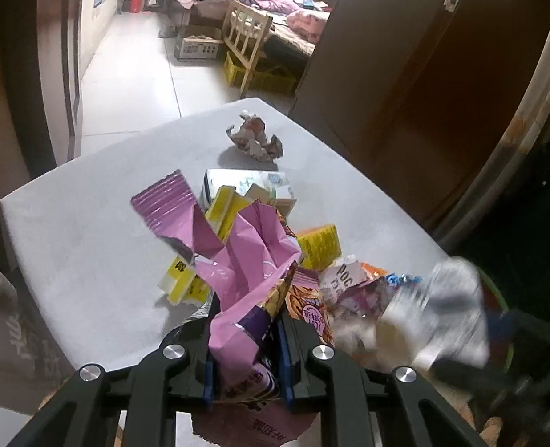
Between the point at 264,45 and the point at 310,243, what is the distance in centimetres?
133.9

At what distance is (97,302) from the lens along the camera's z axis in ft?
0.690

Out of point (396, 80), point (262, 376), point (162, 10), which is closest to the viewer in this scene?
point (262, 376)

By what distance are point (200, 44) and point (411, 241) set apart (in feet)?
6.065

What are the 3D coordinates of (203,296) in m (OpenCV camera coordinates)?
(-0.060, 0.063, 0.221)

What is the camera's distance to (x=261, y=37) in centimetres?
116.6

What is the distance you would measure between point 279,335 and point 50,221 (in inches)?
11.68

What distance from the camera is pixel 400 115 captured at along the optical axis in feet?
1.892

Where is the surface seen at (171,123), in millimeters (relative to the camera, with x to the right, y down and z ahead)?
(-166, -166, 405)

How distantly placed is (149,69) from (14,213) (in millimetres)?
1625

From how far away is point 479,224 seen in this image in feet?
1.464

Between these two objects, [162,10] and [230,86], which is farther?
[162,10]

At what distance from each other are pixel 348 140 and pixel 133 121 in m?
0.920

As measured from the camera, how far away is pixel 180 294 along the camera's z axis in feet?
0.722

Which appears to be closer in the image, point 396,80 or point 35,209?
point 35,209

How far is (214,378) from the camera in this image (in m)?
0.072

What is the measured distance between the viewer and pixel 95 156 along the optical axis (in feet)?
1.016

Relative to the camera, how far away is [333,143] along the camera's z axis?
0.969m

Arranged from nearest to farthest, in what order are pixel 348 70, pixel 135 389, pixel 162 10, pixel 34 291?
1. pixel 135 389
2. pixel 34 291
3. pixel 348 70
4. pixel 162 10

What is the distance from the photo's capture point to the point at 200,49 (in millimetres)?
1583

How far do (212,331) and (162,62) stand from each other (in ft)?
6.504

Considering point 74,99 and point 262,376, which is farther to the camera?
point 74,99

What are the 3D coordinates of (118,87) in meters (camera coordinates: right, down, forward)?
(-0.844, -0.768, 1.193)
